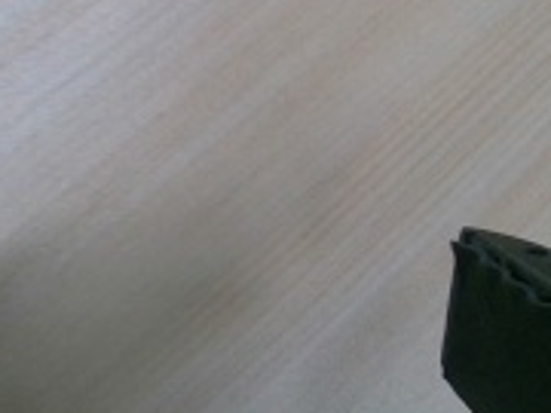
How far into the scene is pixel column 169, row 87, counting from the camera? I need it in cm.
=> Approx. 12.7 cm
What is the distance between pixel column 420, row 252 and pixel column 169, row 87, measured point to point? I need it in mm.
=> Approx. 62 mm
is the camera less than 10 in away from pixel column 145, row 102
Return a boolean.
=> True
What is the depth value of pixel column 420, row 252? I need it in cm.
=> Approx. 14.5 cm
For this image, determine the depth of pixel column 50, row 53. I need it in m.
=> Approx. 0.117 m
